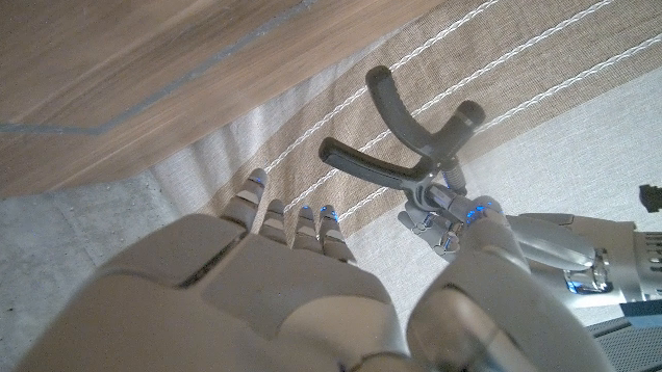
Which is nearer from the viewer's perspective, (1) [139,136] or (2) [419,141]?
(2) [419,141]

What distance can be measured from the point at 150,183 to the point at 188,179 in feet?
0.36

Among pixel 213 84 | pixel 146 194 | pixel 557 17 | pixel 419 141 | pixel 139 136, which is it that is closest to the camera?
pixel 419 141

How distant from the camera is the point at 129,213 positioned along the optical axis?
1.871ft

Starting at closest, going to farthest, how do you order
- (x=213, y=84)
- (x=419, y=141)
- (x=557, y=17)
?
(x=419, y=141), (x=213, y=84), (x=557, y=17)

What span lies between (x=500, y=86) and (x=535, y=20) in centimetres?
13.2

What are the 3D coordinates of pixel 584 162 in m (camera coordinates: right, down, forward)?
(0.571, -0.048, 0.517)

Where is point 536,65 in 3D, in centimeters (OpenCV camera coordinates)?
(43.9, -23.6, 49.8)

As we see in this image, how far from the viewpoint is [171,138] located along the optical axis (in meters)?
0.49

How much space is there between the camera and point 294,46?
1.212 feet

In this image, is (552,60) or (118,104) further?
(552,60)

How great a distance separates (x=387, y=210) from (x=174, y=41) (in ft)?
1.64

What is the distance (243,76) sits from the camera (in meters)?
0.38

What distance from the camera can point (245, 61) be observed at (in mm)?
346

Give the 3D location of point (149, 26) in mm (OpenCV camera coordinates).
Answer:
(-161, -131, 214)

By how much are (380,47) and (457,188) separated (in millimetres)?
415

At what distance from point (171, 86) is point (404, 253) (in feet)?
1.88

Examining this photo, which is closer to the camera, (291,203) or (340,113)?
(340,113)

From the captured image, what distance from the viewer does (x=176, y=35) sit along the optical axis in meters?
0.24

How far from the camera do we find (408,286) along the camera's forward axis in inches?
24.42

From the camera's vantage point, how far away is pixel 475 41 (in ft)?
1.65

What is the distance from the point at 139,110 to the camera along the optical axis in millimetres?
333

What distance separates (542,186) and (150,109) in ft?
2.58
